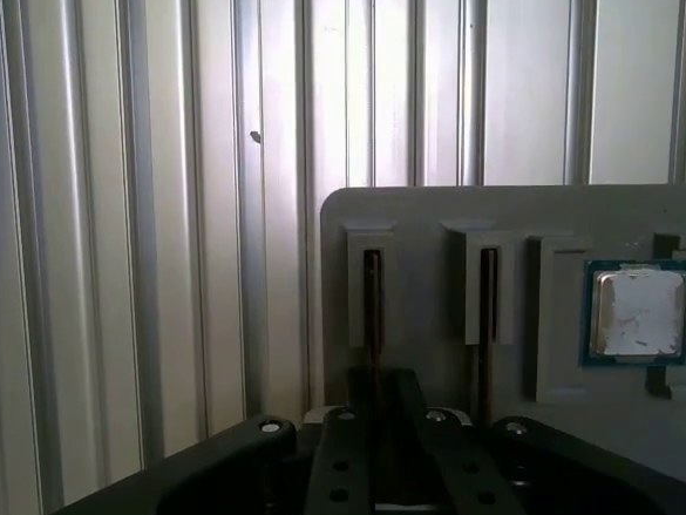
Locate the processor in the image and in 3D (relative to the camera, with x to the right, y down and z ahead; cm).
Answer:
[638,310], at (10.0, 1.8, 15.3)

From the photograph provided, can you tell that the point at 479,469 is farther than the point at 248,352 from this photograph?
No

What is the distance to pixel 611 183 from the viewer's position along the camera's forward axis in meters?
0.17

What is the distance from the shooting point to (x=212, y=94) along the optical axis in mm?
164

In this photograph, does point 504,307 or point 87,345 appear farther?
point 87,345

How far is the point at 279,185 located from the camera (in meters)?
0.17

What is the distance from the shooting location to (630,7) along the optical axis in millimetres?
161

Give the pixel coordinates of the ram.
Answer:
(372, 299)

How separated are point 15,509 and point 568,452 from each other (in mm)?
202

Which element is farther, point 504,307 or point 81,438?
point 81,438

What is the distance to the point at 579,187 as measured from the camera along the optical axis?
160mm

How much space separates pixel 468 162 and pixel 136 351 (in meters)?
0.14

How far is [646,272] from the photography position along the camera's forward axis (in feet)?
0.50

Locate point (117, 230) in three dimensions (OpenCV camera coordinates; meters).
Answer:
(-0.082, -0.010, 0.170)

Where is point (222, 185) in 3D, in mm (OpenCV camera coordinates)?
(-44, -26, 168)

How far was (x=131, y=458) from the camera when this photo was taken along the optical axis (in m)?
0.18

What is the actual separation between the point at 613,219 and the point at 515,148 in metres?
0.04

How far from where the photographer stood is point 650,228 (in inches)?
6.29

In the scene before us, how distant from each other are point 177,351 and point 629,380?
0.17 meters
